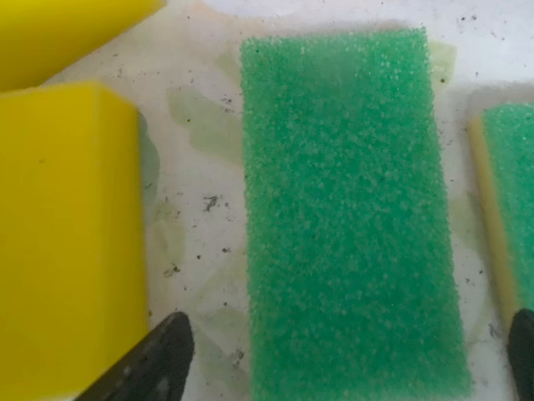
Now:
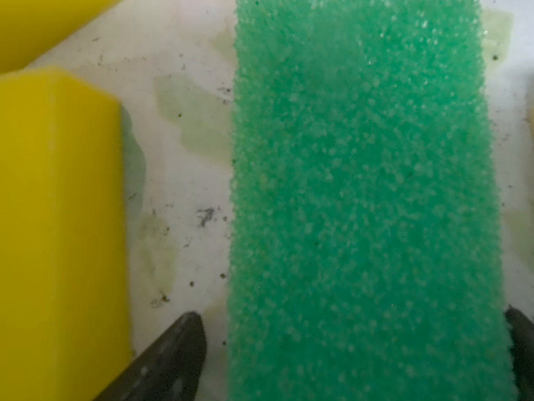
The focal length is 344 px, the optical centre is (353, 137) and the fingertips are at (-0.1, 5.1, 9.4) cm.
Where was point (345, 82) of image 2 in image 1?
[330, 111]
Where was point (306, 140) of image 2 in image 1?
[302, 157]
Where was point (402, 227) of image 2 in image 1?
[377, 219]
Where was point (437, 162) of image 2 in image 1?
[401, 169]
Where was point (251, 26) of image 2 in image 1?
[253, 69]
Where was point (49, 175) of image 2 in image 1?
[93, 166]
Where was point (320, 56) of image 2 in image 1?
[309, 92]
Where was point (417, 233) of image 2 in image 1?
[389, 223]
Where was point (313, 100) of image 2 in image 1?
[306, 126]
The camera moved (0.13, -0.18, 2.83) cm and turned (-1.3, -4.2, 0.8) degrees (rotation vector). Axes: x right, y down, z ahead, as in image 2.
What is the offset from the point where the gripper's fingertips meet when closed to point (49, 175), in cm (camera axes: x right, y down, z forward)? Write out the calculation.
Same point in image 1: (93, 166)
Lens distortion: small
Corrected for the turn = (93, 166) rotated by (1.3, 4.2, -0.8) degrees = (131, 160)
Parallax in x = 131 - 49 = 82 px
Pixels from centre = 131 - 353 = -222 px
Depth = (focal length * move right - pixels from centre * move ahead) / parallax = (344 * 0.13 - (-222) * 2.83) / 82 = (44.72 - (-628.26)) / 82 = 672.98 / 82 = 8.2 cm
Right of the camera = (x - centre x) * depth / focal length = (49 - 353) * 8.2 / 344 = -7.2 cm
Down from the camera = (y - centre y) * depth / focal length = (175 - 137) * 8.2 / 344 = 0.9 cm
Offset = (right, down, depth) - fingertips = (-7.2, 0.9, 8.2) - (-0.1, 5.1, 9.4) = (-7.1, -4.2, -1.2) cm
Is that point where the fingertips would close? no
